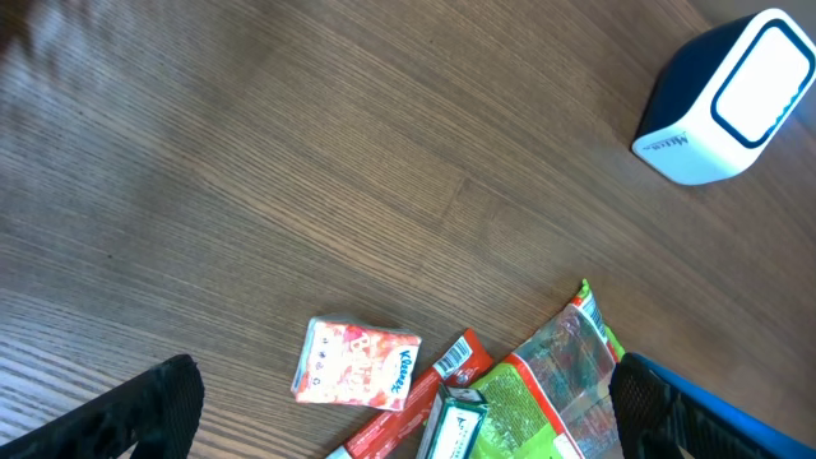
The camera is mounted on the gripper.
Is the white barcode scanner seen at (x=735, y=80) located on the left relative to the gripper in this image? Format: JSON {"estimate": false}
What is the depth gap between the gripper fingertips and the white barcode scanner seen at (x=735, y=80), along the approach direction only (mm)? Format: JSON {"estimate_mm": 272}
